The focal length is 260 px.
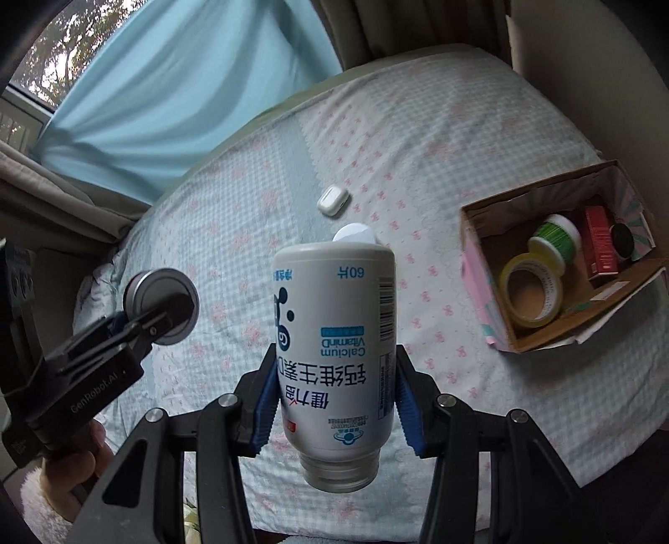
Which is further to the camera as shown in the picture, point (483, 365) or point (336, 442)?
point (483, 365)

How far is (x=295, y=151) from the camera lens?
0.51 metres

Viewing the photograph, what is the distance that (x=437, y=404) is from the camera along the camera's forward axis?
0.07 m

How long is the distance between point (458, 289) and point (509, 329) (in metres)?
0.12

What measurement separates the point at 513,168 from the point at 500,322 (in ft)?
0.92

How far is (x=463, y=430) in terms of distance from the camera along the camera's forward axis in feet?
0.20

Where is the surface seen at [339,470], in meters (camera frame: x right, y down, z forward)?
(0.002, 0.075, 0.084)

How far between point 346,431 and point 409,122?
1.713 ft

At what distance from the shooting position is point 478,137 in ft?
1.15

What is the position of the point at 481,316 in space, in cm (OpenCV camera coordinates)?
(19.9, 4.2, 30.4)

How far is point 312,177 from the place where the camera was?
47.3cm

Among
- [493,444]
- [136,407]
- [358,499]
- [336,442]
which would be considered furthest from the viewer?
[136,407]

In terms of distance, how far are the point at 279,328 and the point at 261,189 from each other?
51.2 cm

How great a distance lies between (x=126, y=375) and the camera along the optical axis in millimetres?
86

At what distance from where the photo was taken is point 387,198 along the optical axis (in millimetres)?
401

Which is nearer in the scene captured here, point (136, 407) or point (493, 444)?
point (493, 444)

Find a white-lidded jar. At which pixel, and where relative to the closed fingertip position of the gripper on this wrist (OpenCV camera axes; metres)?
[356,232], offset (0.030, -0.114, 0.239)

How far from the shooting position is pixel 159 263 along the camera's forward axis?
2.088ft
